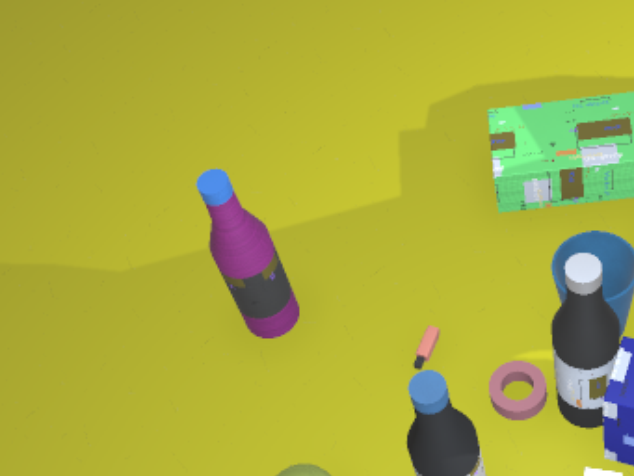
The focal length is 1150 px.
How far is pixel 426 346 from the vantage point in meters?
1.17

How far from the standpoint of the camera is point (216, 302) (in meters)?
1.27

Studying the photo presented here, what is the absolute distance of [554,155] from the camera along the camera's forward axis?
1212 mm

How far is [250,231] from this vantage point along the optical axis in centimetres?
111.0

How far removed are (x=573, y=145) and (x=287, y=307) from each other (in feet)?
1.15

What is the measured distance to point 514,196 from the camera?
123.8 cm

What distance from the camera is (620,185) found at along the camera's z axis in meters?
1.22

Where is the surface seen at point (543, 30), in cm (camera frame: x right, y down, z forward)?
(28.0, -25.6, 141.2)

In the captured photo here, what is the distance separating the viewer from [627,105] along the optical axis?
4.042 feet

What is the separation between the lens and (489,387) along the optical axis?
111.8 cm

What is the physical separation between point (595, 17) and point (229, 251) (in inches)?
23.32

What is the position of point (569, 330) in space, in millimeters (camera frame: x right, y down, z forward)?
(217, 79, 975)

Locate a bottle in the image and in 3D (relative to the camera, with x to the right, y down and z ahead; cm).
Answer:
[248, 261], at (-6.6, 2.3, 112.0)
